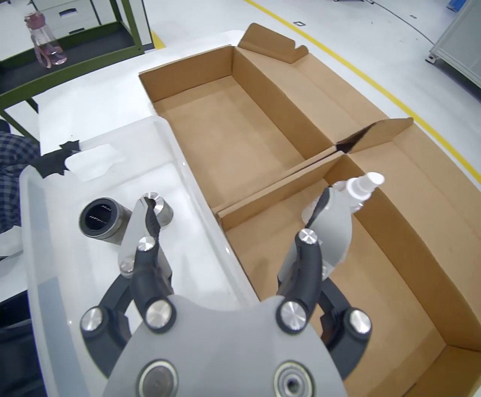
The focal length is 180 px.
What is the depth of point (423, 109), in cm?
137.8
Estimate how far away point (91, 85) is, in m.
0.425
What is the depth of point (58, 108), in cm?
39.3
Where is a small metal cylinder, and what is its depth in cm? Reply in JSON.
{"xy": [106, 212], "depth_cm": 24.5}
